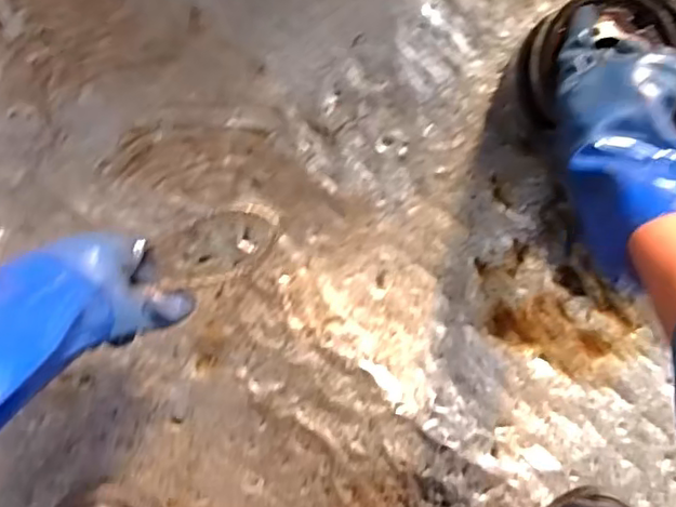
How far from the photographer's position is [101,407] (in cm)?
60.9

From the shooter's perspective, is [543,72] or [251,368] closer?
[543,72]

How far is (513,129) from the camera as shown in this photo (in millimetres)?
608

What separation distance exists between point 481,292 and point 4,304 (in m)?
0.399

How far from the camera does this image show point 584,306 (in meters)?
0.616

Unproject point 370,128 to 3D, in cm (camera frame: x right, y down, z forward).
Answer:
(3.3, -11.4, 59.6)

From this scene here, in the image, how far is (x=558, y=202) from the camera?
2.007 ft

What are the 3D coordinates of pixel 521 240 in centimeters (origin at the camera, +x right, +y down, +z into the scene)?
(18.3, -1.2, 61.8)

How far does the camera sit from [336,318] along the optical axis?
60.5 cm

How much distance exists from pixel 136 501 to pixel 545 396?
0.393 meters

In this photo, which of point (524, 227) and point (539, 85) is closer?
point (539, 85)

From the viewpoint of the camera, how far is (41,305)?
0.404m

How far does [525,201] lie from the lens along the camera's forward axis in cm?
61.4

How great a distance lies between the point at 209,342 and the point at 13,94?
0.262 m

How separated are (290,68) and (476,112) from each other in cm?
17.6

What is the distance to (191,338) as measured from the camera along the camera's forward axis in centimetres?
60.7

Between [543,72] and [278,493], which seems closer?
[543,72]

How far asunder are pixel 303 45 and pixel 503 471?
438 mm

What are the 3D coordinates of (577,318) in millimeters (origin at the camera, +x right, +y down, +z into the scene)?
(239, 65, 617)

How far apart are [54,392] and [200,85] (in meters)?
0.296

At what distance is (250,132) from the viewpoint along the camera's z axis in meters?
0.596
